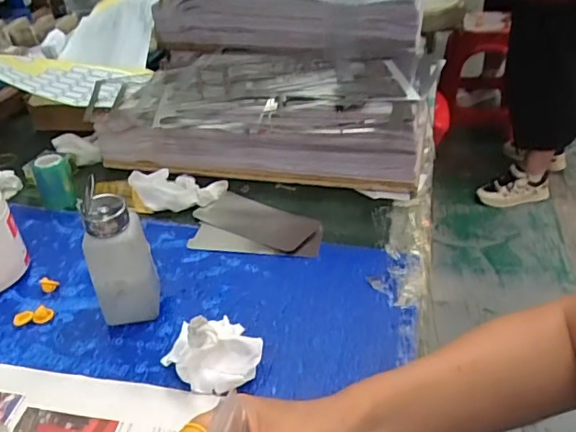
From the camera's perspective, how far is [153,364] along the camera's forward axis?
1.520ft

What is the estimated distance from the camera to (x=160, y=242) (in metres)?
0.615

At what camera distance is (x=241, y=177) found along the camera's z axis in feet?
2.357

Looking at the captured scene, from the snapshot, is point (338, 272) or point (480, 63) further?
point (480, 63)

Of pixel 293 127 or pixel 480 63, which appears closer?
pixel 293 127

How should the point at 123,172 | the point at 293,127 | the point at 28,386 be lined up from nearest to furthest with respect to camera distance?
the point at 28,386 < the point at 293,127 < the point at 123,172

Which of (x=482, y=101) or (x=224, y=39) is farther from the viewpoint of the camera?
(x=482, y=101)

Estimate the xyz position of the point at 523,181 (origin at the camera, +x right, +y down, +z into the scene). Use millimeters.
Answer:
(829, -122, 1899)

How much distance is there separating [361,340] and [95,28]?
75.5 centimetres

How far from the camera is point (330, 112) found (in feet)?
2.113

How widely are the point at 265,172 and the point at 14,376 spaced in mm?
389

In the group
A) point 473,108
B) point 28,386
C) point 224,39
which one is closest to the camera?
point 28,386

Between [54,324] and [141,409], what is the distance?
154 mm

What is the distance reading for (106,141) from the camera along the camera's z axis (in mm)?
741

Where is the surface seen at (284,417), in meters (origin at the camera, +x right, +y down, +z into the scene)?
(-0.003, 0.131, 0.338)

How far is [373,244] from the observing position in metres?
0.593

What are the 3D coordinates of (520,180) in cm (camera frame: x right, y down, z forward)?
(81.8, -12.5, 189.5)

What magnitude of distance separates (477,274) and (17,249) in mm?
1408

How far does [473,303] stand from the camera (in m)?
1.551

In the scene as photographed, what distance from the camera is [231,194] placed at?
690mm

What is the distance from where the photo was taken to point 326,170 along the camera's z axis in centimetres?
68.4

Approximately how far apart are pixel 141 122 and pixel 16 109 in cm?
40.6

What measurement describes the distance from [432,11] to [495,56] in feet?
5.590
